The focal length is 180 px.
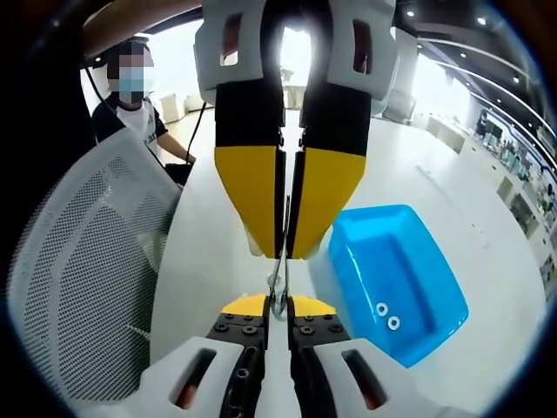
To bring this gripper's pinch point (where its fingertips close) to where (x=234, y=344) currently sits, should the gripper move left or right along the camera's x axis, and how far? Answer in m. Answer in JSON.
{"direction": "left", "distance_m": 0.022}

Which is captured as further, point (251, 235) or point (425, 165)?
point (425, 165)

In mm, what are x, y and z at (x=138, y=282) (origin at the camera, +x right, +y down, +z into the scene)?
(-180, 88, 170)

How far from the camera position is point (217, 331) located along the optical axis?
0.06 metres

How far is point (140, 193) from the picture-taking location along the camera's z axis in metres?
0.21

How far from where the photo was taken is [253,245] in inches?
2.93

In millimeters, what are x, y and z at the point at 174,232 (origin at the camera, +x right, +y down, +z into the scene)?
(-149, 27, 227)

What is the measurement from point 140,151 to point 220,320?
0.28 m

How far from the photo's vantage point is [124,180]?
18.2 cm

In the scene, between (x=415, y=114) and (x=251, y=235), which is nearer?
(x=251, y=235)

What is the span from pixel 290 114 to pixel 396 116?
210.1cm

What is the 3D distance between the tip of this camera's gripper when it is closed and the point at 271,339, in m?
0.06

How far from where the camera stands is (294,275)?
0.19 m

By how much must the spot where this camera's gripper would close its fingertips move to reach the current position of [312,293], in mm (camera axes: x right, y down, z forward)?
(28, 21, 51)

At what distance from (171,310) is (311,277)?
0.16 m

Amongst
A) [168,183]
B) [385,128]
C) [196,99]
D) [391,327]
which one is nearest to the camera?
[391,327]

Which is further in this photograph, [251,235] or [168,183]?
[168,183]

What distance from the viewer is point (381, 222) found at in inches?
8.01

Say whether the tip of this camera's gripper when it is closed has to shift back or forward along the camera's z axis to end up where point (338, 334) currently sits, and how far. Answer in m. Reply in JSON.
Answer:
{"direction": "back", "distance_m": 0.063}

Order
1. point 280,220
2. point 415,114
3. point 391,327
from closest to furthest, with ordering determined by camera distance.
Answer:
point 280,220 → point 391,327 → point 415,114

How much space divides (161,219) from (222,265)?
13.8cm

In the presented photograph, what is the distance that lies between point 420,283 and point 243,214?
22.7 cm

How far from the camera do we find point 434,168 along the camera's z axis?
0.41 meters

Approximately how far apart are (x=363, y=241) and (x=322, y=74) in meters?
0.21

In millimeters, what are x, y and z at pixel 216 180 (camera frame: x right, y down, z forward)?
(-116, -58, 315)

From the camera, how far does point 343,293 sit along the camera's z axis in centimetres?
17.1

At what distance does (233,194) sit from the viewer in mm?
62
